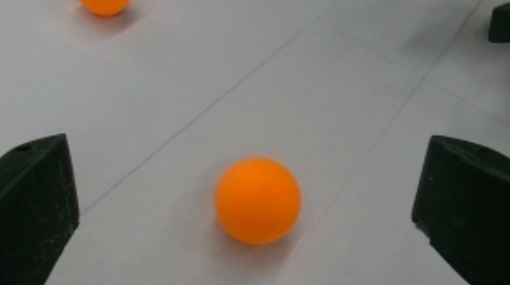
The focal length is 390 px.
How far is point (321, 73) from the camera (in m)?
0.27
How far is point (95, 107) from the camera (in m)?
0.23
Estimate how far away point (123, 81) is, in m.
0.24
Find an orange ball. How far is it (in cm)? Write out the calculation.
Pixel: (255, 200)
Opposite edges: (214, 200), (300, 200)
Size in the image = 300 - 214 = 86 px
Real size ~ 3.8 cm
Distance from the camera = focal length * real size / size in the image = 390 * 3.8 / 86 = 17.2 cm
